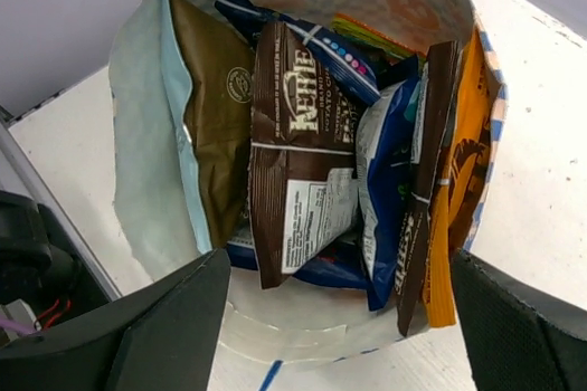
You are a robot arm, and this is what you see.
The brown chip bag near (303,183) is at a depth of 28cm.
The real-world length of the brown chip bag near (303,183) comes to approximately 14cm.
